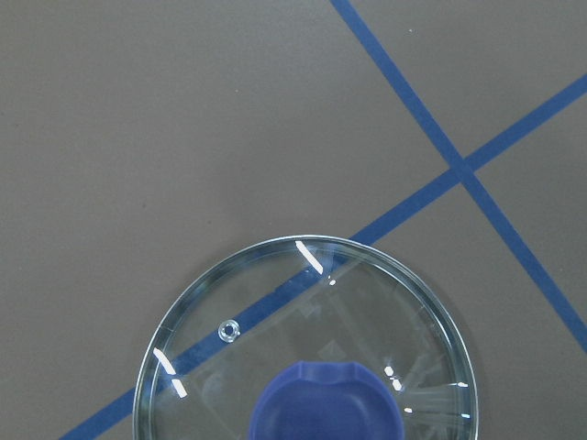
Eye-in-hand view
Pixel (507, 406) has a depth from the camera of 23.6 cm.
Pixel (372, 361) has a depth from the camera of 23.3 cm.
The z-distance from the camera to pixel (53, 99) is 23.7 cm.
A straight line from pixel (53, 99) to pixel (502, 74) would be 26.9 cm long.
As far as I can tell, pixel (502, 74) is 26.9 cm from the camera.
